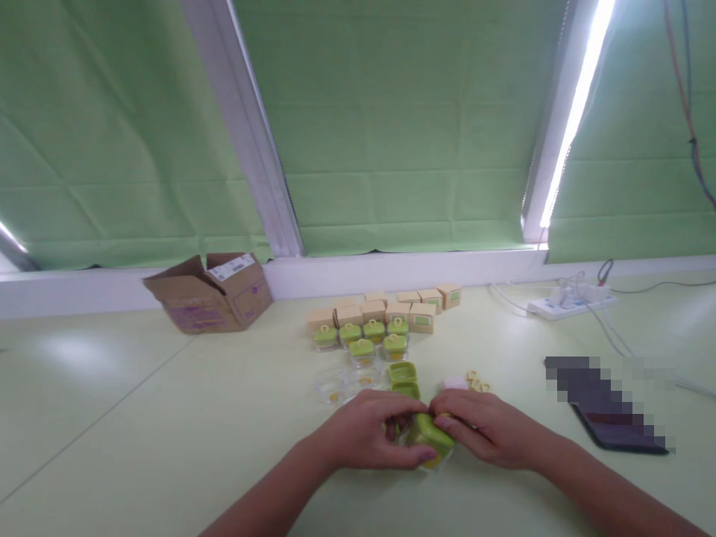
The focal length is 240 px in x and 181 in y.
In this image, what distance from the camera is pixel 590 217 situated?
0.578 m

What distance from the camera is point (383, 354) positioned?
0.440m

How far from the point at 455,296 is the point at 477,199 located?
1.363 ft

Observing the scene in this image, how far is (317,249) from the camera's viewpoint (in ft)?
2.697

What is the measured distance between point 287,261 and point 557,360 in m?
0.719

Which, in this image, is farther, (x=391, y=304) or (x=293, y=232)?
(x=293, y=232)

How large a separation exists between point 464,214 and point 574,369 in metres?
0.598

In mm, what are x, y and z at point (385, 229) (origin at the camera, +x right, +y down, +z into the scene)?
(89, -164, 772)

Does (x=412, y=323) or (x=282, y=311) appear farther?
(x=282, y=311)

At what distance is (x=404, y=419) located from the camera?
0.281 meters

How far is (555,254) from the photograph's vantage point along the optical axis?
0.636 metres

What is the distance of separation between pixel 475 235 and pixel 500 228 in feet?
0.282

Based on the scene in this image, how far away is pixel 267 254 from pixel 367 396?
2.281 ft

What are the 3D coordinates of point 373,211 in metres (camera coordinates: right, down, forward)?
(0.049, -0.229, 0.747)

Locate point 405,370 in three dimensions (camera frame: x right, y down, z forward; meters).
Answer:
(0.078, 0.223, 0.390)

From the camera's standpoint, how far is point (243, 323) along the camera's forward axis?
0.629 m

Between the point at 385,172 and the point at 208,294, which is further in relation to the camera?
the point at 385,172

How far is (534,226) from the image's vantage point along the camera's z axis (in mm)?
689

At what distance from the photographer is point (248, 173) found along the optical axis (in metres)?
0.679

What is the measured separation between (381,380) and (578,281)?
526 mm

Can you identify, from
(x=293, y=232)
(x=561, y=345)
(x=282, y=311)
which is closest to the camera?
(x=561, y=345)

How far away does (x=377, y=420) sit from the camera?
238mm

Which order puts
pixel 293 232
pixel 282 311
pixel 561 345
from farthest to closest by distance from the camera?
pixel 293 232 → pixel 282 311 → pixel 561 345
